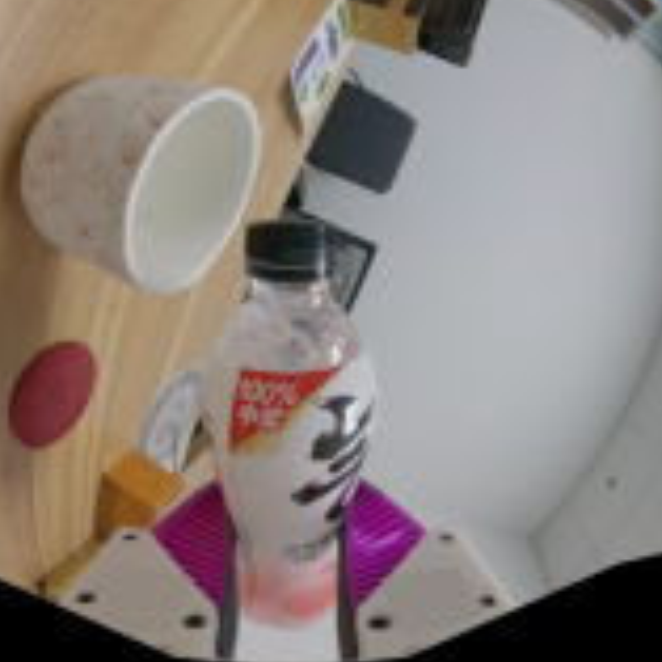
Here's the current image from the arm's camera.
Seen from the camera, the spot at pixel <487, 141> lies at a depth of one hundred forty-four centimetres.
The distance from the camera to the spot at pixel <415, 550> is nine centimetres.
The distance from the camera to the spot at pixel <200, 200> is seventeen centimetres.
The distance from the camera to the spot at pixel <373, 309> is one hundred sixty-four centimetres.
The spot at pixel <487, 271> lies at roughly one hundred fifty-five centimetres from the camera.
